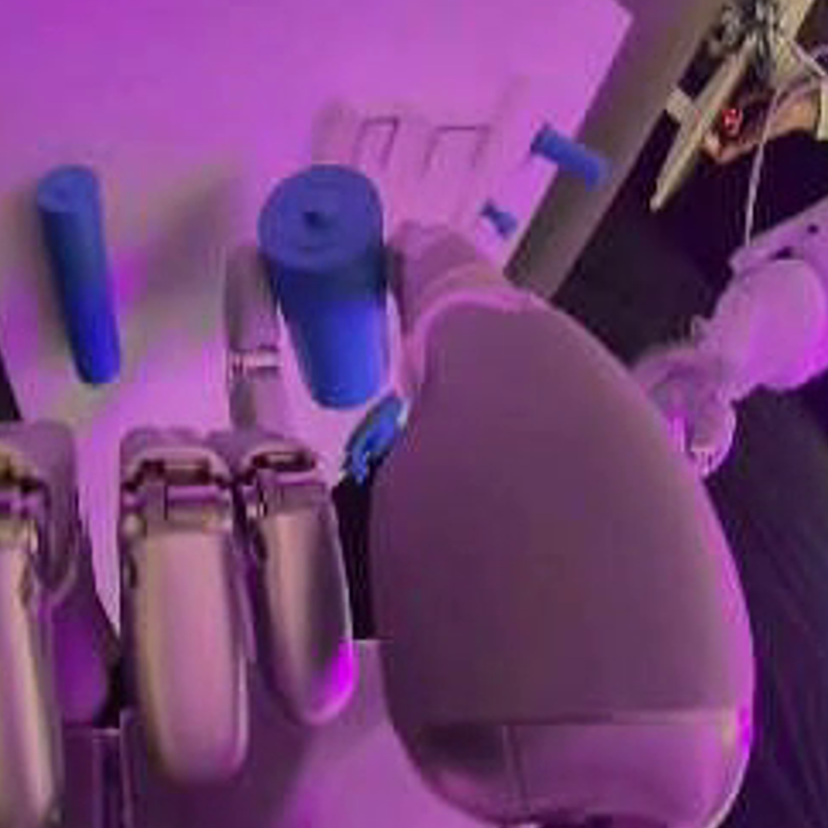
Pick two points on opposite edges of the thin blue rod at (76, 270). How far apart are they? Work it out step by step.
True size ≈ 4.7 cm
Endpoints: (63, 165), (92, 385)
Size in pixels = √((92 - 63)² + (385 - 165)²) = 222 px
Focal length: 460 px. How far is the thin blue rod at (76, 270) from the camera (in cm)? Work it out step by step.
Depth = focal length · true size / size in pixels = 460 · 4.7 / 222 = 9.7 cm
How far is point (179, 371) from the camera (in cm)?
16.0
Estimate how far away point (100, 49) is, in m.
0.077
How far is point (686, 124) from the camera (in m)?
1.226
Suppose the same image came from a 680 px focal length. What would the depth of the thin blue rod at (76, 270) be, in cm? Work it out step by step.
Depth = focal length · true size / size in pixels = 680 · 4.7 / 222 = 14.4 cm
